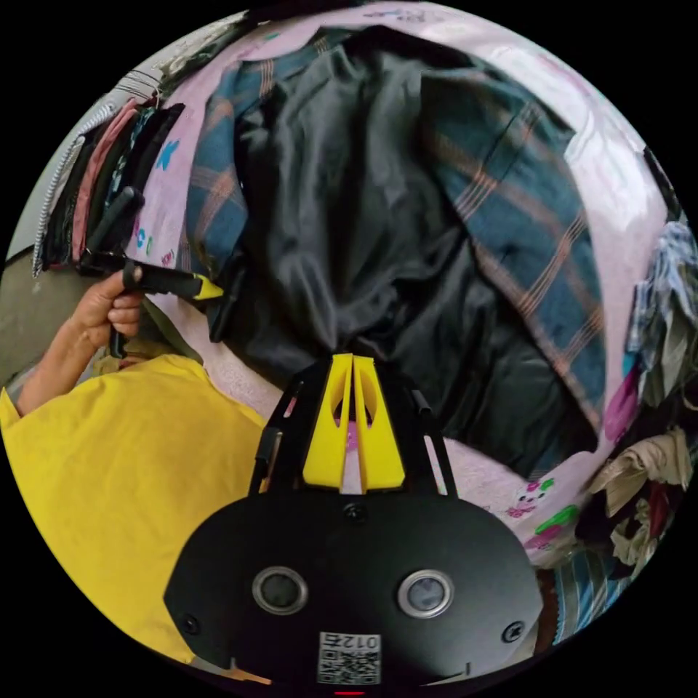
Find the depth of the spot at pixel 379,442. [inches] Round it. 3 in.
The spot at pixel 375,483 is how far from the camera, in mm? 57 mm.
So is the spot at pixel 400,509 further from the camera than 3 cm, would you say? Yes.
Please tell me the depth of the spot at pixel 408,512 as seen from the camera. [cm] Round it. 4 cm.
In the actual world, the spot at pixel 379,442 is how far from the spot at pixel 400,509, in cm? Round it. 3 cm.
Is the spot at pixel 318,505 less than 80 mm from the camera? Yes.
